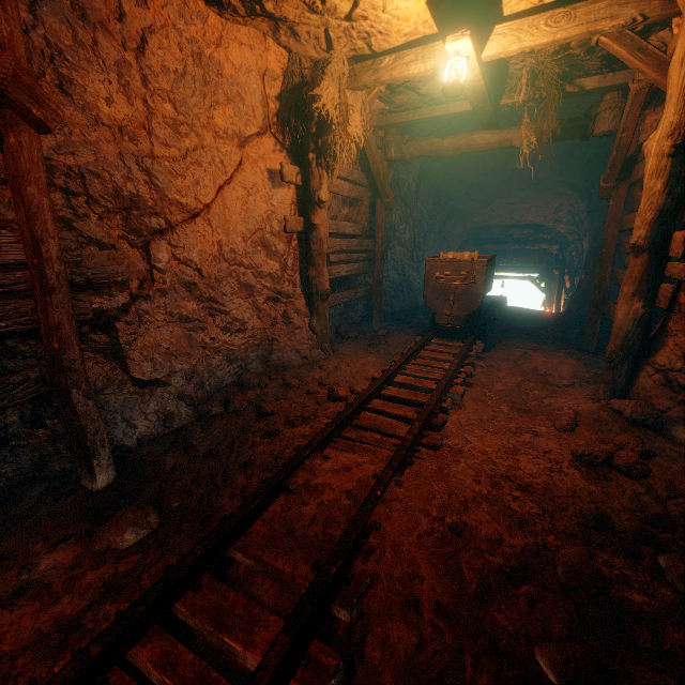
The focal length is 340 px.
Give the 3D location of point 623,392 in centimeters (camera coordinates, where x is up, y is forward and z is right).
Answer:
(-57, 389, 319)

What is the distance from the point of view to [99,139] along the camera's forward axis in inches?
121

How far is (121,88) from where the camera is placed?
320 centimetres

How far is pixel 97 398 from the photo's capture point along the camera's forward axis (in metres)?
3.27

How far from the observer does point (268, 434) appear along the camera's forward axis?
3494 millimetres

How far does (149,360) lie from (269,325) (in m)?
2.05

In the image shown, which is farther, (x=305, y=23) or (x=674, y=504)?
(x=305, y=23)

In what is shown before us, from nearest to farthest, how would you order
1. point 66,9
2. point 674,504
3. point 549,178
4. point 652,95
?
point 674,504, point 66,9, point 652,95, point 549,178

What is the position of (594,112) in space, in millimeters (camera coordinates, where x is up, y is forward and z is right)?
(3637, 5426, 3993)

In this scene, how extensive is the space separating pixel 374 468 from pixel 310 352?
126 inches

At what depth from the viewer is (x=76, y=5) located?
2.83 metres

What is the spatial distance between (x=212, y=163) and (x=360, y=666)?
4849mm

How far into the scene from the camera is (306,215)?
211 inches

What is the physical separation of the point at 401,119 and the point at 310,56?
2.38m

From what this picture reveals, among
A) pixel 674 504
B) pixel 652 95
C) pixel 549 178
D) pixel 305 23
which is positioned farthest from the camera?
pixel 549 178

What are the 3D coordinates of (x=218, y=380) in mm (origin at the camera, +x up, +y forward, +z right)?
(-537, 4840, -1747)

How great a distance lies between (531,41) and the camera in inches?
151

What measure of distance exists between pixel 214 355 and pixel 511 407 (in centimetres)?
393

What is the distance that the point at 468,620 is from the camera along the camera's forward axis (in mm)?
1786

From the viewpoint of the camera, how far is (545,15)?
3732 millimetres

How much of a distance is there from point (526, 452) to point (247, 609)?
2.71 meters

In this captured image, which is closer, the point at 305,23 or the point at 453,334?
the point at 305,23

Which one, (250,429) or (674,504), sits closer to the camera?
(674,504)
